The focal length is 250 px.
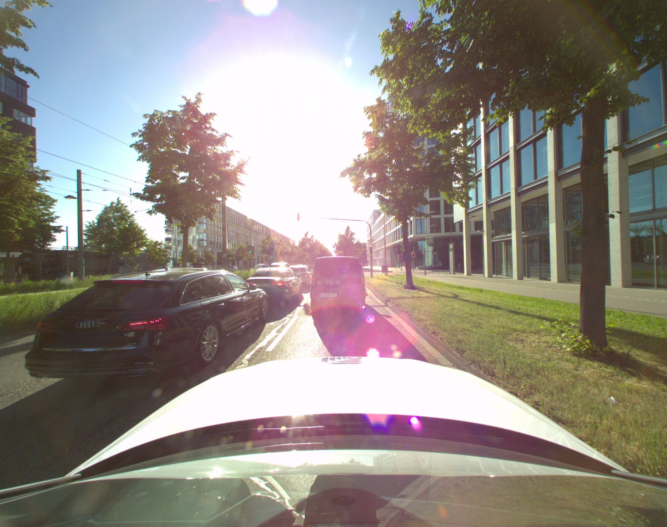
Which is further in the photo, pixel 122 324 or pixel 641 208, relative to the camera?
pixel 641 208

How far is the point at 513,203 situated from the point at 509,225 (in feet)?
15.5

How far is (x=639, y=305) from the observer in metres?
8.24

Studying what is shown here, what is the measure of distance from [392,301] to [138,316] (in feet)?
25.0

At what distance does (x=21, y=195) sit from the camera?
15045 mm

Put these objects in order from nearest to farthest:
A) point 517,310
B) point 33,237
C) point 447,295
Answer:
point 517,310, point 447,295, point 33,237

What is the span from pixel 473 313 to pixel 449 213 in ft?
150

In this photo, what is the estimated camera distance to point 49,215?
998 inches

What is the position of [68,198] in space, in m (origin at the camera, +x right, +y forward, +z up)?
(-20.61, 19.06, 4.82)

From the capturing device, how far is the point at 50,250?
27.0 metres

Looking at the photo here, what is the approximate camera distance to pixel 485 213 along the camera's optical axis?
81.2 ft

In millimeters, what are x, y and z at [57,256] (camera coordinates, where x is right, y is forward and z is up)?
(-33556, 29843, 590)

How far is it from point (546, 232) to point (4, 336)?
1102 inches

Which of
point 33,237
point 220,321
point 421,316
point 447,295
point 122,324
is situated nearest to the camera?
point 122,324

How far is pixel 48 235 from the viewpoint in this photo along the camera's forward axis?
24.4m

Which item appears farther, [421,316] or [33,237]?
[33,237]

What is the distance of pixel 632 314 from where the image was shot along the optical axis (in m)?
7.02

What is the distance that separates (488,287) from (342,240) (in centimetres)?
5492

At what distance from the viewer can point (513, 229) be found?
68.1ft

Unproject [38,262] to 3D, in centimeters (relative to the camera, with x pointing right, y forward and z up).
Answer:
(-3240, 2702, -6)

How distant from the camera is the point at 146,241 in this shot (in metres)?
23.1

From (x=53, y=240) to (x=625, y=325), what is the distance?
1706 inches
